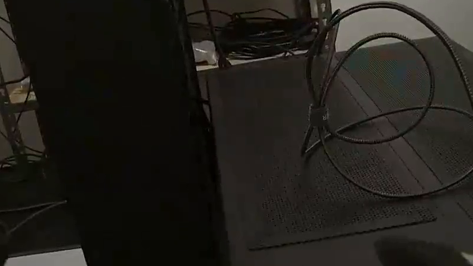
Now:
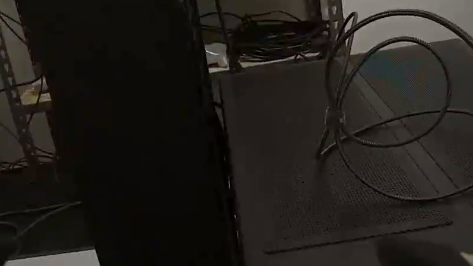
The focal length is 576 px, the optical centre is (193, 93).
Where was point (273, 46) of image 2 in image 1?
[261, 44]
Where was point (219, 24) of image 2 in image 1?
[206, 21]
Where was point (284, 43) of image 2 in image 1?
[273, 41]
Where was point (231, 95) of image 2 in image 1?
[218, 92]
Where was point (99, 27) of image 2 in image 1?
[83, 24]
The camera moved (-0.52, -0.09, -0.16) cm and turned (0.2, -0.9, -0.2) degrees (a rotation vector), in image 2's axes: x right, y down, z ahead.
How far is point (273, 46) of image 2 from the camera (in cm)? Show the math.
Match in image 1: (261, 44)
Lens distortion: small
With the camera's turn undone = (261, 44) rotated by (-0.2, 0.9, 0.2) degrees = (270, 46)
Parallax in x = 270 - 273 = -3 px, too small to triangulate
Estimated depth ≈ 165.2 cm
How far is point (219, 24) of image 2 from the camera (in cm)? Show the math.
Match in image 1: (206, 21)
Lens distortion: small
With the camera's turn undone = (206, 21) rotated by (-0.2, 0.9, 0.2) degrees = (215, 23)
Parallax in x = 215 - 219 = -4 px, too small to triangulate
Estimated depth ≈ 178.0 cm
